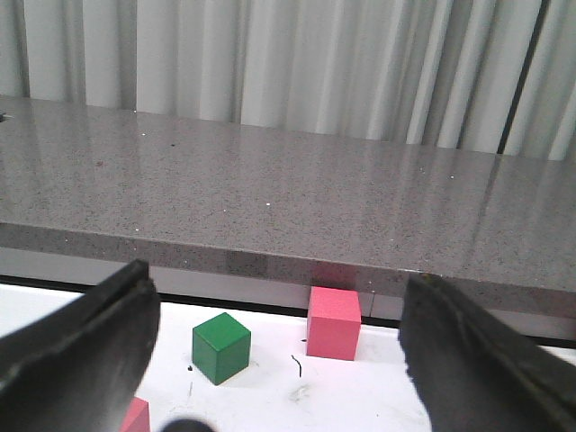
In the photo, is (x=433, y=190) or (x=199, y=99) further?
(x=199, y=99)

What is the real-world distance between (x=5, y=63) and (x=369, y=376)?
115.4 cm

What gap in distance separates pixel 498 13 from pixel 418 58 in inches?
8.02

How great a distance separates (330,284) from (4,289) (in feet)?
1.442

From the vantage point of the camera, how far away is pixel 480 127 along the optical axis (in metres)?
1.145

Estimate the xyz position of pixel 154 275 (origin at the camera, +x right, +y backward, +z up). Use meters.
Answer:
(-0.183, -0.602, -0.109)

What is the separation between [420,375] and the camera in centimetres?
10.1

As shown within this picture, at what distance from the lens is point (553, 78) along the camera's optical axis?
3.603 ft

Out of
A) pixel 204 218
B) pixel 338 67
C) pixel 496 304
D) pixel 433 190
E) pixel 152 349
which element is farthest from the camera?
pixel 338 67

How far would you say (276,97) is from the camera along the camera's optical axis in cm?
114.0

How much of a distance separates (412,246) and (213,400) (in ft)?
1.096

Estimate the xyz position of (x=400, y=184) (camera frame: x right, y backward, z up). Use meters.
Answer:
(0.217, -0.854, 0.021)

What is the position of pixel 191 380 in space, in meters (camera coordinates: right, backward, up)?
(-0.108, -0.491, -0.204)

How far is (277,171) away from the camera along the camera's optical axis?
0.857 metres

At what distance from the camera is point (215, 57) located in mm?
1102

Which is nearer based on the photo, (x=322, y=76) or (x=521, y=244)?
(x=521, y=244)

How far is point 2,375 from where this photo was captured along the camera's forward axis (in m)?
0.060

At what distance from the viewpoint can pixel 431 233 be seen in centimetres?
67.4

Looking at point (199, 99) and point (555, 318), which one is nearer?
point (555, 318)

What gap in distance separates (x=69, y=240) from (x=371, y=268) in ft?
1.298

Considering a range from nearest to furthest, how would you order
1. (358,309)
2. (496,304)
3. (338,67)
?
(358,309) < (496,304) < (338,67)

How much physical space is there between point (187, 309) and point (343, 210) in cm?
28.8

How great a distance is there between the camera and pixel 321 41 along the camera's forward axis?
42.46 inches
